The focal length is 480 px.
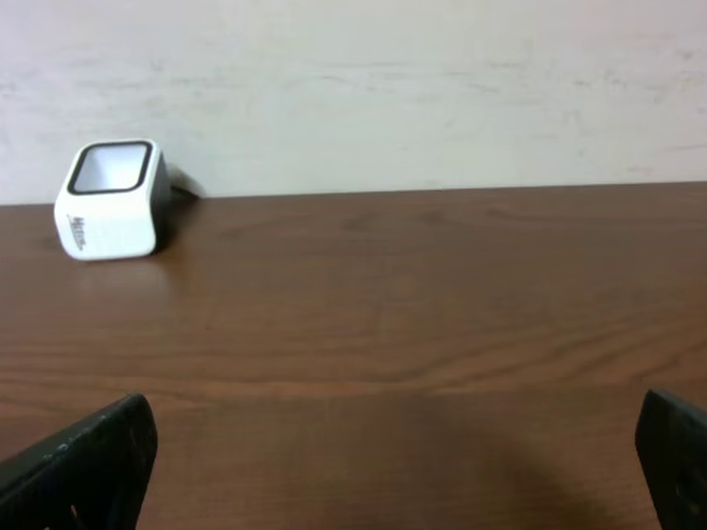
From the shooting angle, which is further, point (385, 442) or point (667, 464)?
point (385, 442)

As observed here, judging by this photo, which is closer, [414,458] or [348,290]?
[414,458]

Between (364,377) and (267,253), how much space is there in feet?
0.656

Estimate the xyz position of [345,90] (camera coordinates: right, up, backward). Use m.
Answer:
(-0.008, 0.194, -0.533)

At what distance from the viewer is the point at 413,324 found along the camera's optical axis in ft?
1.229

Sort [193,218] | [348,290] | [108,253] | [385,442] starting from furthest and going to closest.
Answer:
[193,218] → [108,253] → [348,290] → [385,442]

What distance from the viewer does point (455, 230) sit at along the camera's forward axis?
50.2 centimetres

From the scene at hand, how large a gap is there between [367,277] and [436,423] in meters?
0.172

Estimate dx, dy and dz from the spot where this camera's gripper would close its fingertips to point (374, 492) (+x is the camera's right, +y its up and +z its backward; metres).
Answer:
(0.005, -0.088, -0.162)

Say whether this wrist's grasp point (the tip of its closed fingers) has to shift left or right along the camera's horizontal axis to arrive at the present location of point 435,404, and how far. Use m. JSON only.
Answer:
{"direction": "right", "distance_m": 0.046}

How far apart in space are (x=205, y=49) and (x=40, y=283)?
28.5cm

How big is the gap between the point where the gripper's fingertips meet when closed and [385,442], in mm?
201

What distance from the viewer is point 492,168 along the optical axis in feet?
1.881

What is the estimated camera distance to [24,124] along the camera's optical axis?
0.568 m

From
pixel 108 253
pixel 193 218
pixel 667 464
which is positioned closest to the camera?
pixel 667 464

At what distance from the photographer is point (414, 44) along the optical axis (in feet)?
1.657

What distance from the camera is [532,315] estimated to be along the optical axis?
1.223 feet

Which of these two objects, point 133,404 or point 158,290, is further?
point 158,290

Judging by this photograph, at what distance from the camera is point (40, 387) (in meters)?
0.346

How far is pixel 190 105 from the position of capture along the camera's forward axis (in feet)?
1.802

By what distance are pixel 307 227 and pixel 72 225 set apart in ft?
0.721

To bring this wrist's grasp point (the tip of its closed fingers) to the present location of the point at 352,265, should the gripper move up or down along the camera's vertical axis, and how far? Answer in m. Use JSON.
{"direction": "up", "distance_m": 0.034}

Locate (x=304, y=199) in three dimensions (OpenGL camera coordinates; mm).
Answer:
(-59, 80, -591)

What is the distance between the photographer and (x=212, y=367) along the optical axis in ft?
1.145

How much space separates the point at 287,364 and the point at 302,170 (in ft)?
0.991

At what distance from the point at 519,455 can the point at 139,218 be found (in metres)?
0.386

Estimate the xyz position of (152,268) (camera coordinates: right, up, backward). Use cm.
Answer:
(-19.1, -0.4, -47.3)
